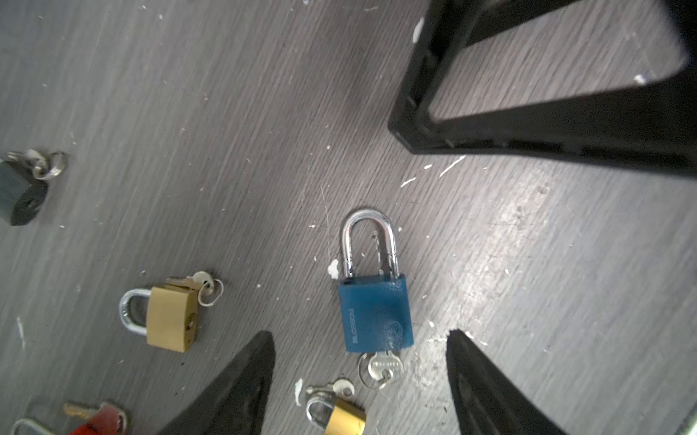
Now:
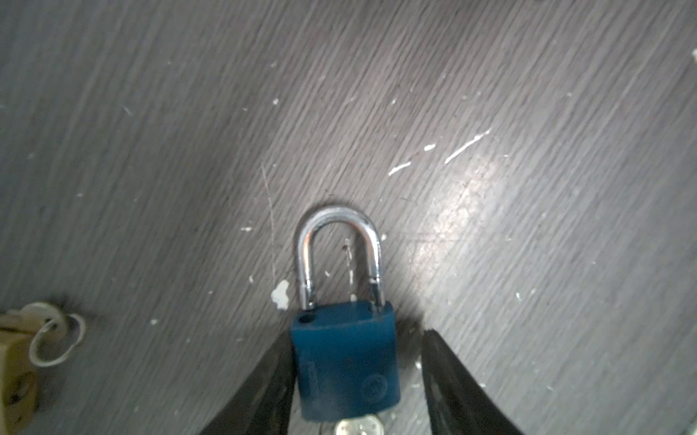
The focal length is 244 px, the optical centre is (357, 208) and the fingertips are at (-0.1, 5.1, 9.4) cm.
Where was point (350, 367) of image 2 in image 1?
[376, 313]
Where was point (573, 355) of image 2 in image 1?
[563, 323]
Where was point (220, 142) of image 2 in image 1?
[297, 174]
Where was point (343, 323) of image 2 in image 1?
[371, 284]
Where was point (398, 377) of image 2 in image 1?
[411, 325]
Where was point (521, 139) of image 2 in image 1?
[495, 156]
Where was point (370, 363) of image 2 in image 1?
[390, 312]
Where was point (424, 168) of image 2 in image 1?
[425, 180]
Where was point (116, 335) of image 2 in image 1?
[238, 293]
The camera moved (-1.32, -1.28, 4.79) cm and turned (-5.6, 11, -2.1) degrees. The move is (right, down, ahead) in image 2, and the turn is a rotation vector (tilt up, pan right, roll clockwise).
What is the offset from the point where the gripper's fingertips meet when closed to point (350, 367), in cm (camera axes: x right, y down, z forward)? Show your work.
Match in image 1: (376, 313)
Lens distortion: small
With the camera's turn undone = (376, 313) rotated by (5.6, -11, 2.1) degrees = (326, 286)
Disparity in y = 286 - 367 = -81 px
Pixels from centre = 286 - 208 = 78 px
Depth = (focal length × move down - pixels from centre × move ahead) / disparity = (244 × (-1.28) - 78 × 4.79) / (-81) = (-312.32 - 373.62) / (-81) = -685.94 / (-81) = 8.5 cm
Right of the camera ≈ -0.2 cm
Down from the camera ≈ 5.2 cm
From the fingertips = (right, down, depth) - fingertips = (-0.2, 5.2, 8.5) - (-0.1, 5.1, 9.4) = (-0.1, 0.1, -0.9) cm
Between the fingers? yes
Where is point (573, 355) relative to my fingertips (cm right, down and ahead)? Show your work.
Match in image 1: (563, 323)
Lens distortion: small
With the camera's turn undone = (563, 323) rotated by (5.6, -11, 2.1) degrees = (484, 289)
Disparity in x = 484 - 573 = -89 px
Pixels from centre = 484 - 357 = 127 px
Depth = (focal length × move right - pixels from centre × move ahead) / disparity = (244 × (-1.32) - 127 × 4.79) / (-89) = (-322.08 - 608.33) / (-89) = -930.41 / (-89) = 10.5 cm
Right of the camera ≈ 9.3 cm
Down from the camera ≈ 6.0 cm
From the fingertips = (right, down, depth) - fingertips = (9.3, 6.0, 10.5) - (-0.1, 5.1, 9.4) = (9.4, 0.9, 1.1) cm
Between the fingers? no
